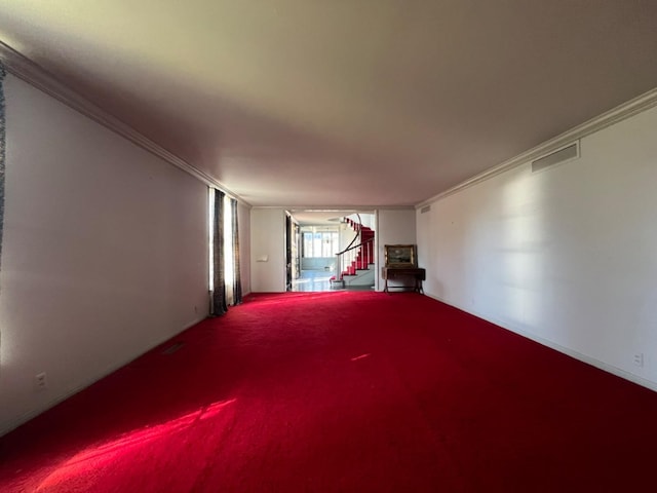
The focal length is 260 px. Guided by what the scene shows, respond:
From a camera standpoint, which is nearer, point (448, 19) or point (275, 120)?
point (448, 19)

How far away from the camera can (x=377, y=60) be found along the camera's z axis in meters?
1.72

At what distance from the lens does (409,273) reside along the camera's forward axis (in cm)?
718

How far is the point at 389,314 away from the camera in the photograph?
497 cm

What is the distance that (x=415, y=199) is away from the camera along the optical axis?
6.64 meters

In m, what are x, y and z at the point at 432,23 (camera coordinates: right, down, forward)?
(0.57, -1.23, 1.45)

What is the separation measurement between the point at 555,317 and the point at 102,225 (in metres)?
5.05

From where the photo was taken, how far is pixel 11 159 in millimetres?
1797

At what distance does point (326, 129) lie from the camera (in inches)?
107

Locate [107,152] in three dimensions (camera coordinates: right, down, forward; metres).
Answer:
(-2.17, -0.92, 2.58)

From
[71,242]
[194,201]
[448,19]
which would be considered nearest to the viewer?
[448,19]

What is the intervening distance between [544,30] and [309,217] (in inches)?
405

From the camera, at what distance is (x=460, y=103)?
2.24 metres

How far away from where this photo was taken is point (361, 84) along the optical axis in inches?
77.9

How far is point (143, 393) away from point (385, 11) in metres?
3.30

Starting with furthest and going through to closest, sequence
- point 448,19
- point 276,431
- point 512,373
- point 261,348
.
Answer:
point 261,348 → point 512,373 → point 276,431 → point 448,19

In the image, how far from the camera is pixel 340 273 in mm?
9867

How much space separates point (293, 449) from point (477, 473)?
1072 mm

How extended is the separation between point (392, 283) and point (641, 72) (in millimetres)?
6253

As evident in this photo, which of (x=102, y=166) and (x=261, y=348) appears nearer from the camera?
(x=102, y=166)

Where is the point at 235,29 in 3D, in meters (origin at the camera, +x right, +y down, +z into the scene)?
(-0.52, -1.22, 1.48)

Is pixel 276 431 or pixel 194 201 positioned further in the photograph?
pixel 194 201

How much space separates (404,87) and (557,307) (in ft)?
10.2
